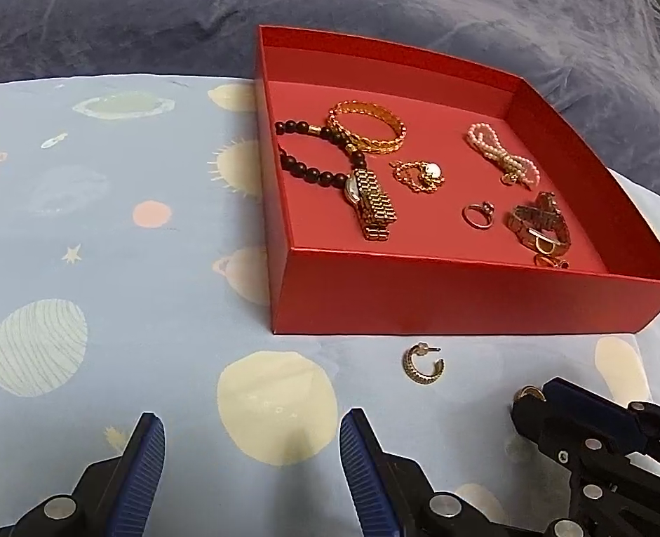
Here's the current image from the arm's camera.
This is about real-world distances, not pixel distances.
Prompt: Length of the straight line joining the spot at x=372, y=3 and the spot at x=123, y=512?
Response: About 0.815 m

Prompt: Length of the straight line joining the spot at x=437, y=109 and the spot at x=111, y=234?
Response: About 0.285 m

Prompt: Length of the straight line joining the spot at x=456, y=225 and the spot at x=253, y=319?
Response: About 0.138 m

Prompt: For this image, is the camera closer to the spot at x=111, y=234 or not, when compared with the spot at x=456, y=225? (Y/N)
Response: Y

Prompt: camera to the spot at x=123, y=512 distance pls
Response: About 0.069 m

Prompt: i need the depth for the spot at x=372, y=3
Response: About 0.678 m

